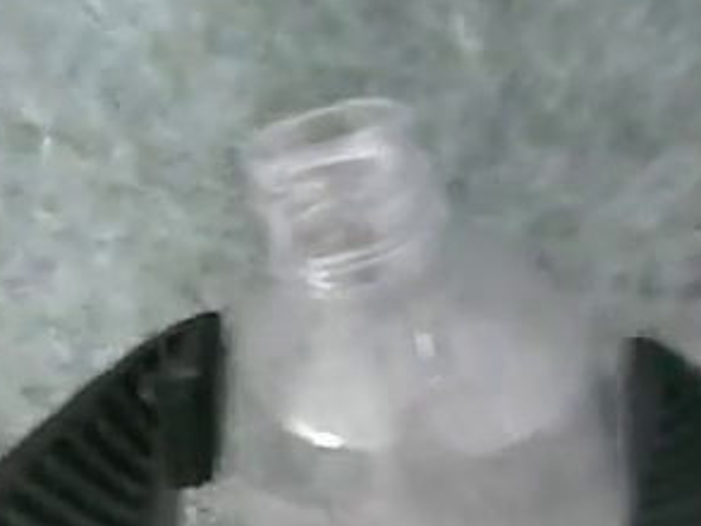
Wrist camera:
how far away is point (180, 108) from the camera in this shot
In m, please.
Point (180, 108) sits about 0.132 m away.
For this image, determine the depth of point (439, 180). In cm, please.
Close to 13.4 cm.
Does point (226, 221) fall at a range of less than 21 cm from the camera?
yes
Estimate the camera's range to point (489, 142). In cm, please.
The depth is 13.3 cm.
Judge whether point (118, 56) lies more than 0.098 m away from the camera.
yes
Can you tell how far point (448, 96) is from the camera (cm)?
Looks like 13.1 cm.
